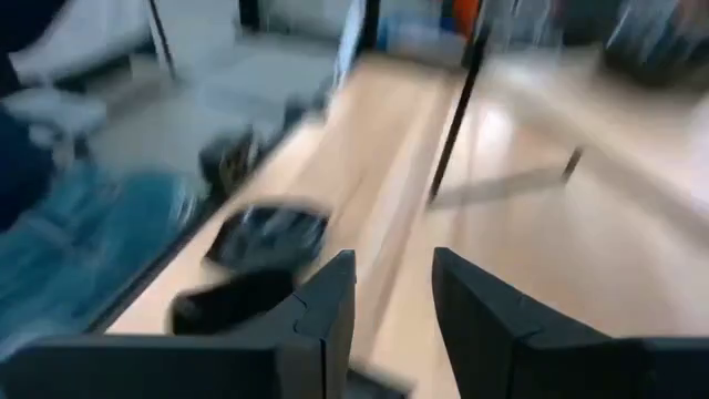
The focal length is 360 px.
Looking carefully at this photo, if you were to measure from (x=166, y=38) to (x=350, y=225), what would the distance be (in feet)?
10.03

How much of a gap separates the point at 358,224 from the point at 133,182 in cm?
45.8

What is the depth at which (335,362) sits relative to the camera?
7.0 centimetres

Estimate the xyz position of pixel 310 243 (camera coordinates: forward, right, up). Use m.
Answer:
(0.308, -0.039, -0.034)

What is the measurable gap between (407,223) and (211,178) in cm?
19.9

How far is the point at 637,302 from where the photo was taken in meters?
0.31

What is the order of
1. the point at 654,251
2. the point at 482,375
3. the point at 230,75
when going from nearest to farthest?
the point at 482,375 → the point at 654,251 → the point at 230,75

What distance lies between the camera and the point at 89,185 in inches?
23.26

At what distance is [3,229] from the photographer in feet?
1.66

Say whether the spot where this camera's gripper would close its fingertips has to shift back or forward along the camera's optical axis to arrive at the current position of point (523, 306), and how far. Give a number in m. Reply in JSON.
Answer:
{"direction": "back", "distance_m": 0.040}

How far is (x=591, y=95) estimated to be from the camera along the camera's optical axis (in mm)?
288

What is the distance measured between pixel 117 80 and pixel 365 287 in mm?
2664

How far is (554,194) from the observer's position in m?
0.42

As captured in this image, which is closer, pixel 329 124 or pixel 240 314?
pixel 240 314

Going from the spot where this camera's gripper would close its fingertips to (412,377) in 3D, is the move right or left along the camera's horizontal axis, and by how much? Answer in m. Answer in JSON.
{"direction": "right", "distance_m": 0.029}

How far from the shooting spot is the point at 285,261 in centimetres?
29.0

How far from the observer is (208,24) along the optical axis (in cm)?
298.7

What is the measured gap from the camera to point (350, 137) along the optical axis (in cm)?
48.1

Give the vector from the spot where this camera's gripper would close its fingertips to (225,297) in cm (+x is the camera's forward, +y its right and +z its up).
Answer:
(15.8, -10.8, -5.2)

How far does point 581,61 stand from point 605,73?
22 mm

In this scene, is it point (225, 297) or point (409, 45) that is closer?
point (225, 297)

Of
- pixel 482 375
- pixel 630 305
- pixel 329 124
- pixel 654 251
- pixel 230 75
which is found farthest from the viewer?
pixel 230 75

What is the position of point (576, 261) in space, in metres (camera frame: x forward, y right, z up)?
(0.341, 0.210, -0.055)

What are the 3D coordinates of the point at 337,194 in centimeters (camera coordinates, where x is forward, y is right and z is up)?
(39.2, -2.1, 0.9)

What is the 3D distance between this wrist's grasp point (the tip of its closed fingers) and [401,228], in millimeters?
252

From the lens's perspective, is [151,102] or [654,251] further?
[151,102]
